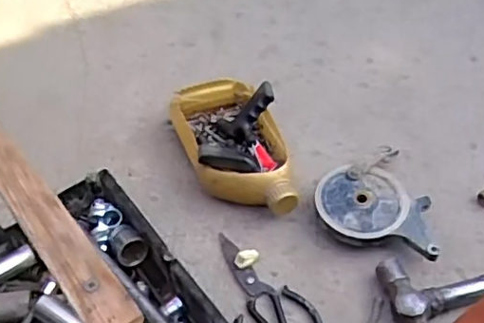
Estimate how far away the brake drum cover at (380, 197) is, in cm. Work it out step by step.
Endpoints: (314, 203), (431, 203)
Physical size ~ 16.1 cm
Size in pixels = 431 - 314 = 117 px
Focal length ~ 580 px
Distance from the camera = focal length * physical size / size in pixels = 580 * 16.1 / 117 = 79.8 cm
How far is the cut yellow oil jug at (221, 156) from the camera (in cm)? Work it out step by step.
Endpoints: (217, 79), (249, 205)
Physical size ~ 19.3 cm
Size in pixels = sqrt((249 - 217)**2 + (205 - 79)**2) = 130 px
Distance from the camera = focal length * physical size / size in pixels = 580 * 19.3 / 130 = 86.1 cm
